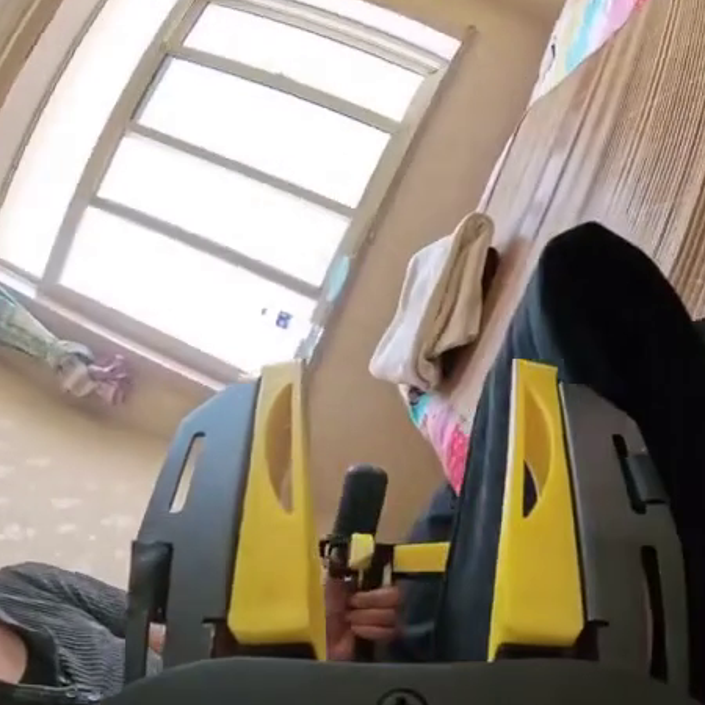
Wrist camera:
Question: Between the spot at pixel (619, 137) and the spot at pixel (66, 185), which is at greater depth?
Answer: spot at pixel (66, 185)

Question: What's the camera depth reading for the spot at pixel (654, 124)? In meters, please. No need to be exact.
Answer: 0.4

Question: How far is the spot at pixel (55, 146) from me, looking through this camera? In meters, please. No need to be exact.
Answer: 2.1

Question: depth from camera for the spot at pixel (163, 331)
In meters, please. No need to be exact.
Answer: 2.1

Question: how far between the spot at pixel (11, 345) and the spot at pixel (619, 137)
In meters, please. No need to be exact.
Answer: 2.5

